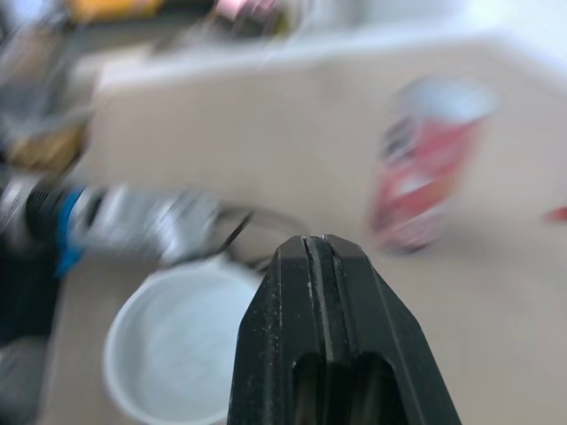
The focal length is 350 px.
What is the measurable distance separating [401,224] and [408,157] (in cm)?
6.9

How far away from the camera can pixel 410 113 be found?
0.261 metres

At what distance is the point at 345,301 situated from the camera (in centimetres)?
6.5

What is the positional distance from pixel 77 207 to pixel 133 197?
0.151ft

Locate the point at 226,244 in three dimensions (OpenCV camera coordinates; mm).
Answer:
(-57, 31, 346)

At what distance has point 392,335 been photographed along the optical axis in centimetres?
6.0

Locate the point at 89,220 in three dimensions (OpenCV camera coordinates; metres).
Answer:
(-0.165, 0.006, 0.294)

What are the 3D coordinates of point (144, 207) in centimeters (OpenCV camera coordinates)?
(-11.9, -0.5, 29.9)

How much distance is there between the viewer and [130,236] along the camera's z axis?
0.294m

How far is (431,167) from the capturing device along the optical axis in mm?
266

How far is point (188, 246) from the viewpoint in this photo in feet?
0.950

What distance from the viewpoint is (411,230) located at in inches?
12.69

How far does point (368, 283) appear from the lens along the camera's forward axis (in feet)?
0.227

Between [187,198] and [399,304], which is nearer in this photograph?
[399,304]

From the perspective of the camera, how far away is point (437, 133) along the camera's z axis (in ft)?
0.822

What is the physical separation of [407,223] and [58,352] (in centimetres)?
32.0

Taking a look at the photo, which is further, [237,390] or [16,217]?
[16,217]

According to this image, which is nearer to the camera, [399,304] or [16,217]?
[399,304]

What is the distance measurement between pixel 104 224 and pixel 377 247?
0.258 meters

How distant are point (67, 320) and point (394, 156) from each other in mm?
319

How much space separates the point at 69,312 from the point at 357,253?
0.327 metres
